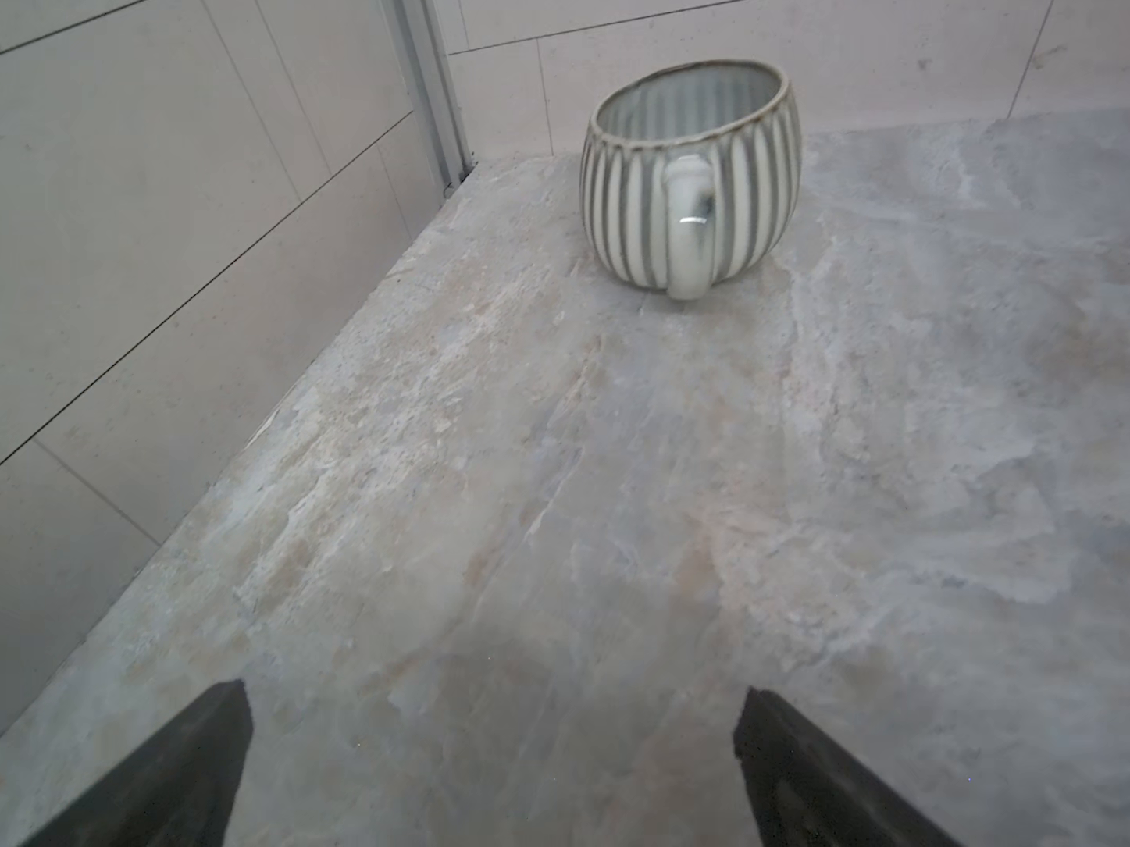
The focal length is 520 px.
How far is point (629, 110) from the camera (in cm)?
27.5
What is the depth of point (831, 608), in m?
0.155
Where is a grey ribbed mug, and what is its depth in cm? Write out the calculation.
Pixel: (709, 161)
Endpoints: (581, 179), (798, 179)
Size in pixels = 798 - 581 = 217 px
True size ≈ 9.6 cm
Distance from the camera = focal length × true size / size in pixels = 520 × 9.6 / 217 = 23.0 cm
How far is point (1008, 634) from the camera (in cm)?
14.1
